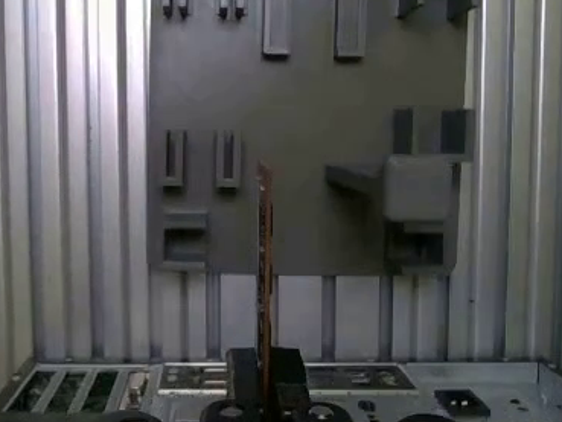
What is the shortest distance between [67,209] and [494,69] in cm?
29.9

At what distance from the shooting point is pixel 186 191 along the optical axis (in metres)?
0.389

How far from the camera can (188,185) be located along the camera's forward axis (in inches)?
15.32

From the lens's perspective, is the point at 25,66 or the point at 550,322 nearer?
the point at 25,66

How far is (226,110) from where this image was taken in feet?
1.270

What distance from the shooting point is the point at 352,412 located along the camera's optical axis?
346mm

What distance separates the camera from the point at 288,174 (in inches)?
15.64

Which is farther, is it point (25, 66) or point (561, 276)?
point (561, 276)

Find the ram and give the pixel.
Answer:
(264, 256)

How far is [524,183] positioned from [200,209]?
0.219 meters

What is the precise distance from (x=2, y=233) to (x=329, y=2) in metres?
0.263

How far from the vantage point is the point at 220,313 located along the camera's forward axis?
0.409 m

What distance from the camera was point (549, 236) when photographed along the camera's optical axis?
43.1 cm

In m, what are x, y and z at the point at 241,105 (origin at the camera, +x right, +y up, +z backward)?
(-0.026, 0.068, -0.388)

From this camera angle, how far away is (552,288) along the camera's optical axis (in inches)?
17.14

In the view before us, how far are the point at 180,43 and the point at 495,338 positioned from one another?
293 millimetres

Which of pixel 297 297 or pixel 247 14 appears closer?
pixel 247 14

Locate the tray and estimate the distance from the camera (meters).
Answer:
[334,118], 0.396 meters

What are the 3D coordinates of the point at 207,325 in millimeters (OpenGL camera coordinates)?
(-50, -77, -410)
